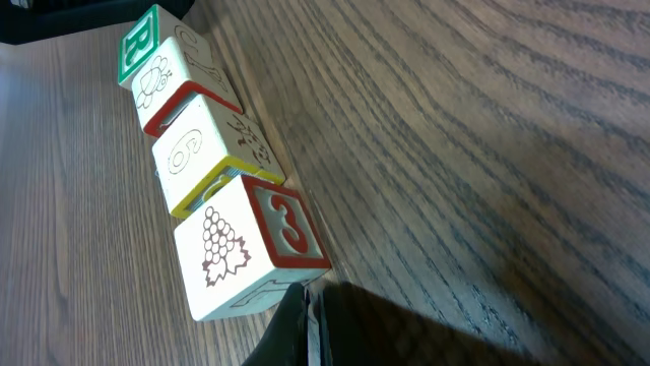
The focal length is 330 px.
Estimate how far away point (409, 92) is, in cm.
10.5
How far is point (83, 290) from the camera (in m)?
0.178
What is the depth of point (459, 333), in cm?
8.1
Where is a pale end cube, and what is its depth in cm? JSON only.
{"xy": [249, 248], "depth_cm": 8.5}
